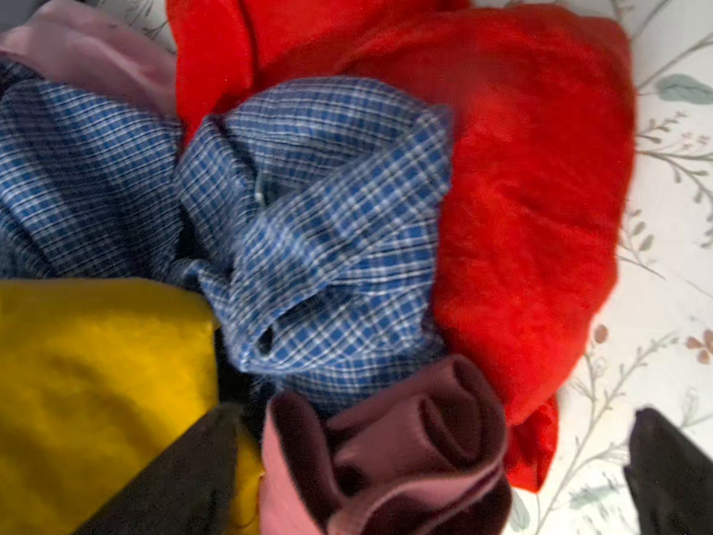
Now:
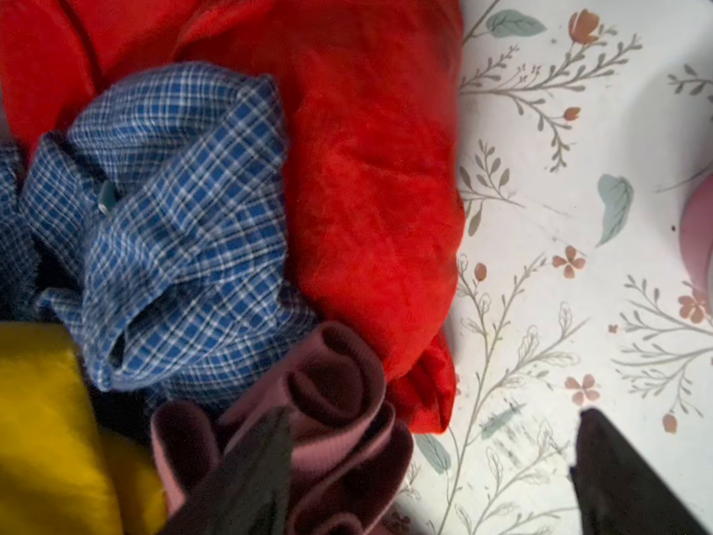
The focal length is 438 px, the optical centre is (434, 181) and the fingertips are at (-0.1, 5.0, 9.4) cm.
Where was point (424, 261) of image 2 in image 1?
[569, 317]
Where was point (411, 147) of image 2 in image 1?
[577, 200]
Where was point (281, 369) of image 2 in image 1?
[404, 390]
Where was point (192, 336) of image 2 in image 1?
[335, 340]
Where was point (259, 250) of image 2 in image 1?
[412, 271]
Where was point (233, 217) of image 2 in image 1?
[395, 234]
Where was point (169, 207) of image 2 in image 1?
[334, 213]
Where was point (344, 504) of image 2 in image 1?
out of view
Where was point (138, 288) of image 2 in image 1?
[295, 283]
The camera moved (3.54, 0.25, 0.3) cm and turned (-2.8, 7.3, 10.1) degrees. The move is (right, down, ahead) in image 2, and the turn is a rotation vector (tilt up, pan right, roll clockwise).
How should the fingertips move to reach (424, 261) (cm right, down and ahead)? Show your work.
Match in image 1: (569, 317)
Lens distortion: small
Without the rotation = (569, 317) rotated by (2.8, -7.3, -10.1) degrees = (528, 270)
Shift in x = 528 - 424 = 104 px
Pixels from centre = 528 - 434 = 94 px
Depth = (focal length * move right - pixels from centre * move ahead) / shift = (438 * 3.54 - 94 * 0.3) / 104 = (1550.52 - 28.2) / 104 = 1522.32 / 104 = 14.6 cm
Right of the camera ≈ -0.3 cm
Down from the camera ≈ 2.5 cm
From the fingertips = (right, down, depth) - fingertips = (-0.3, 2.5, 14.6) - (-0.1, 5.0, 9.4) = (-0.2, -2.5, 5.2) cm
If I closed now, would that point be between the fingertips? no
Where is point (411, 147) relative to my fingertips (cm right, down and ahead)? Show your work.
Match in image 1: (577, 200)
Lens distortion: small
Without the rotation = (577, 200) rotated by (2.8, -7.3, -10.1) degrees = (517, 159)
Shift in x = 517 - 411 = 106 px
Pixels from centre = 517 - 434 = 83 px
Depth = (focal length * move right - pixels from centre * move ahead) / shift = (438 * 3.54 - 83 * 0.3) / 106 = (1550.52 - 24.9) / 106 = 1525.62 / 106 = 14.4 cm
Right of the camera = (x - centre x) * depth / focal length = (411 - 434) * 14.4 / 438 = -0.8 cm
Down from the camera = (y - centre y) * depth / focal length = (147 - 181) * 14.4 / 438 = -1.1 cm
From the fingertips = (right, down, depth) - fingertips = (-0.8, -1.1, 14.4) - (-0.1, 5.0, 9.4) = (-0.7, -6.1, 5.0) cm
If I closed now, would that point be between the fingertips? no
